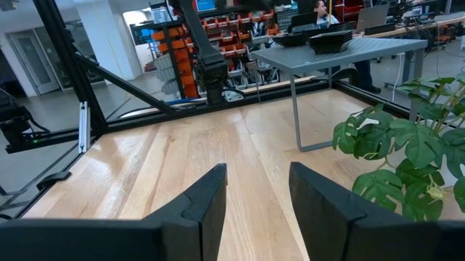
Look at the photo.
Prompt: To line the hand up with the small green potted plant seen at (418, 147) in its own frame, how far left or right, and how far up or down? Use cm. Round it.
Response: 17 cm right and 4 cm down.

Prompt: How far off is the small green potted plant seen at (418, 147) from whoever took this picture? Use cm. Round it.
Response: About 23 cm.

